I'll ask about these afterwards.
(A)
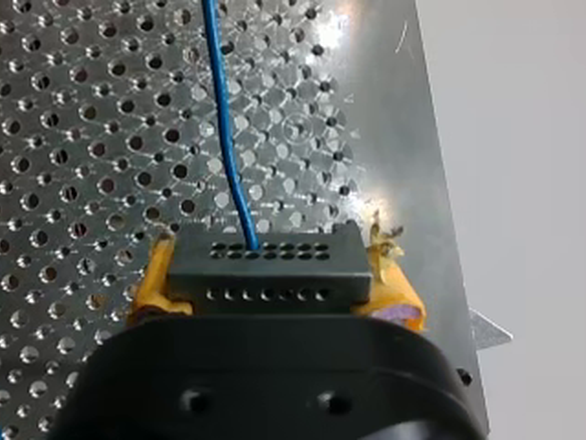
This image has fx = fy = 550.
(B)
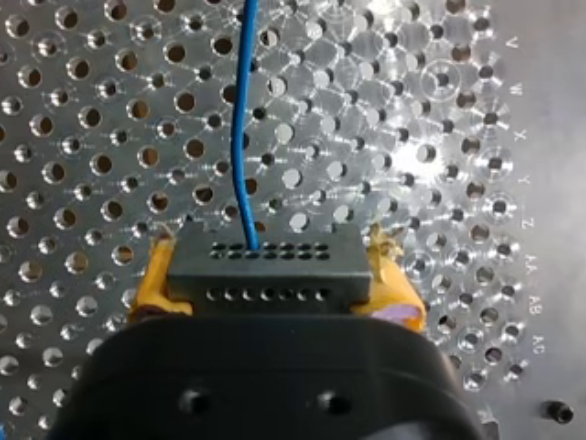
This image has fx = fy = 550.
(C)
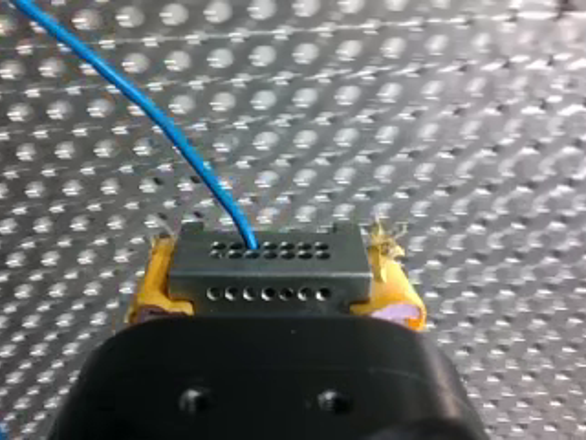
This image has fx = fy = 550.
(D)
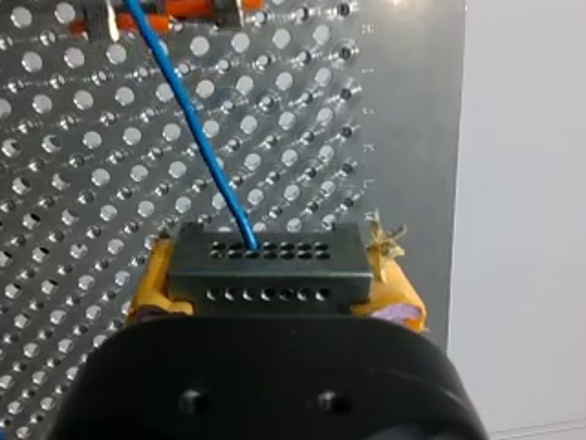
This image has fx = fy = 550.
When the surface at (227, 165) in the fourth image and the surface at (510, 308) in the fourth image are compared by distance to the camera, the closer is the surface at (227, 165) in the fourth image.
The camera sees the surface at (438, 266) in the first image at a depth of 341 millimeters.
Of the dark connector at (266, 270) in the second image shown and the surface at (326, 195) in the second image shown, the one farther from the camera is the surface at (326, 195) in the second image shown.
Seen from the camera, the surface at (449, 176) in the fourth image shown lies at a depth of 342 millimeters.
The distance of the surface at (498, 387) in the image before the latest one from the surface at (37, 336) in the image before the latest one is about 290 millimeters.
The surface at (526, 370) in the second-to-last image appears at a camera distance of 354 millimeters.
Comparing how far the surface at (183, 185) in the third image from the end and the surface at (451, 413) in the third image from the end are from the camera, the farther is the surface at (183, 185) in the third image from the end.
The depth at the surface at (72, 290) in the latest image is 337 millimeters.
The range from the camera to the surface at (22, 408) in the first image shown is 299 millimeters.
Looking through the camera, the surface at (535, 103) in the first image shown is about 370 millimeters away.
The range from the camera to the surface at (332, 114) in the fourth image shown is 318 millimeters.
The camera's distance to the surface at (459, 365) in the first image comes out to 346 millimeters.
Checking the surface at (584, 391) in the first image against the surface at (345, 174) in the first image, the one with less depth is the surface at (345, 174) in the first image.
